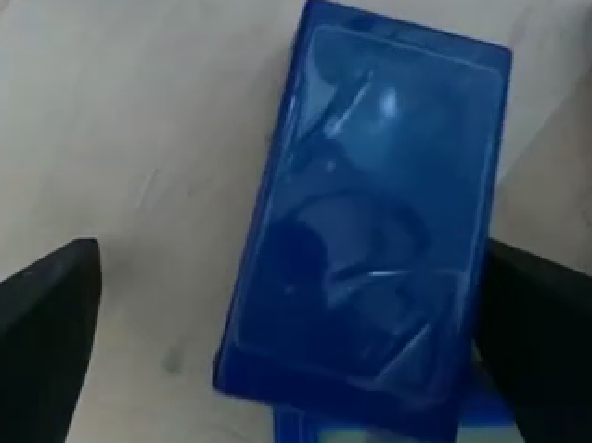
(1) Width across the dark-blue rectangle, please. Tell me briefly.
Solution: About 3.3 cm.
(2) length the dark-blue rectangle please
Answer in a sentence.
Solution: It comes to about 6.0 cm.
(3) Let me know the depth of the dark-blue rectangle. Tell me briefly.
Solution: Maybe 8.8 cm.
